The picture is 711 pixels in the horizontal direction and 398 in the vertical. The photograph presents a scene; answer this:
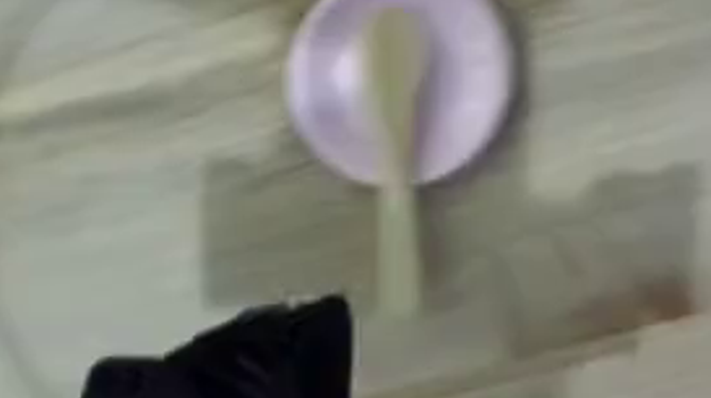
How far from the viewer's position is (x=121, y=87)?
0.355 m

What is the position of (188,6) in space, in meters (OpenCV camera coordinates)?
(-0.061, -0.070, 0.353)

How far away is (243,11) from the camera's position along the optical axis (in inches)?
13.92

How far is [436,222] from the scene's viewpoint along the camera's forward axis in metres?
0.365

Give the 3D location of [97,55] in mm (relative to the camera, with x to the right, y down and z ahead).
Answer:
(-95, -52, 354)

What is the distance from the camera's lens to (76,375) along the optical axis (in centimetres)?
36.7

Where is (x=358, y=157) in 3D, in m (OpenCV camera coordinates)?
(0.001, -0.015, 0.354)

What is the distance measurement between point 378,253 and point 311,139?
5.2 centimetres

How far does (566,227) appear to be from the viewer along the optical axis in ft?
1.205

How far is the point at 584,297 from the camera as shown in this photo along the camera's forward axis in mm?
371

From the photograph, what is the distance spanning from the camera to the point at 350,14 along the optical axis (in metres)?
0.348

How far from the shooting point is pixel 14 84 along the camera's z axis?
35.4 centimetres

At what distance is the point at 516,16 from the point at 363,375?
0.149 metres

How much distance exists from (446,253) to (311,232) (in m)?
0.053

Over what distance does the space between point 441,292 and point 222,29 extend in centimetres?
12.9

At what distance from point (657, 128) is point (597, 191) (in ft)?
0.106

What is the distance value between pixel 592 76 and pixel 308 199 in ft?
0.382

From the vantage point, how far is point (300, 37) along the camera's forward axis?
13.69 inches
